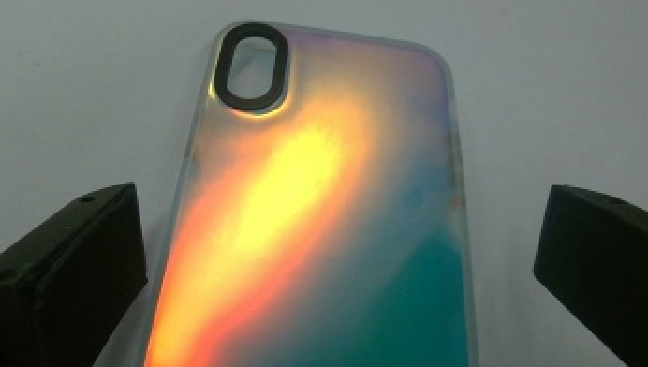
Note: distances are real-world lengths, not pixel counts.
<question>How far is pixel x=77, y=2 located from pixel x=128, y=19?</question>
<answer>1.8 centimeters.</answer>
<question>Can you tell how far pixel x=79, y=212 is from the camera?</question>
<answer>7.0 centimeters.</answer>
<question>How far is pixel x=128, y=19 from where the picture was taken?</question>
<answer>13.3 centimeters.</answer>
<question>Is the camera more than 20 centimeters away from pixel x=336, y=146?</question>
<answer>No.</answer>
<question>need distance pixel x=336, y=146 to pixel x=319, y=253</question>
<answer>3.1 centimeters.</answer>
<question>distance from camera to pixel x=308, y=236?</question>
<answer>10.1 centimeters.</answer>
